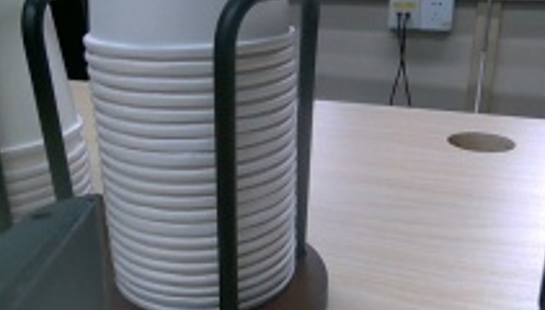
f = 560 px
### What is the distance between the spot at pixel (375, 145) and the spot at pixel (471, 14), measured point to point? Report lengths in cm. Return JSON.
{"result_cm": 125.0}

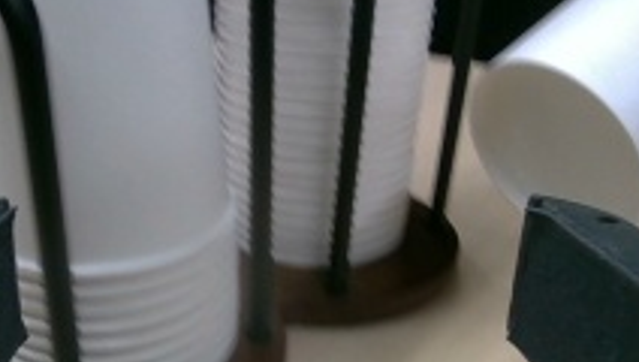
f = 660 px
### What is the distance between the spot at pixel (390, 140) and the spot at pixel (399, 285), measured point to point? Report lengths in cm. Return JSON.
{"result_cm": 5.0}

